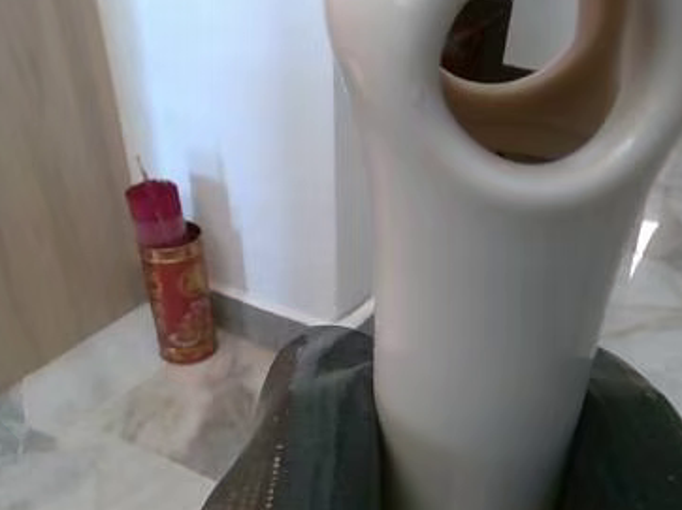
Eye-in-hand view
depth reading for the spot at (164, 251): 1.193 metres
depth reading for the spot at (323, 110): 1.056 metres
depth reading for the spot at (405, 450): 0.070 metres
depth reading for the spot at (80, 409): 1.202 metres
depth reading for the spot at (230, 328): 1.359 metres
